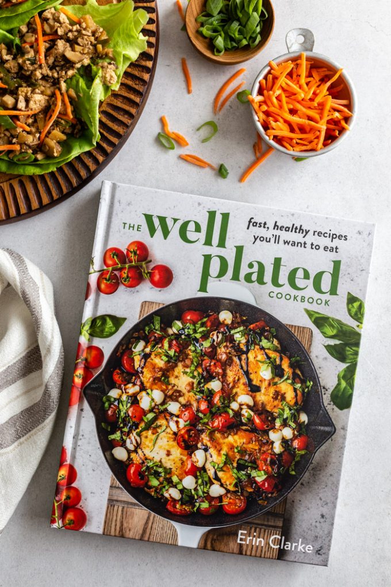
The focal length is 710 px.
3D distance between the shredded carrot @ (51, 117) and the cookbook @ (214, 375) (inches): 8.6
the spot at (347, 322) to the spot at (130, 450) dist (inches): 7.4
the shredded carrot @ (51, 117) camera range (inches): 19.8
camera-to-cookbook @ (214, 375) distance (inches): 20.7
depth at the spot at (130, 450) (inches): 20.6
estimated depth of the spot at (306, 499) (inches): 20.7
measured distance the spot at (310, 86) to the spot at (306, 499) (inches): 11.9
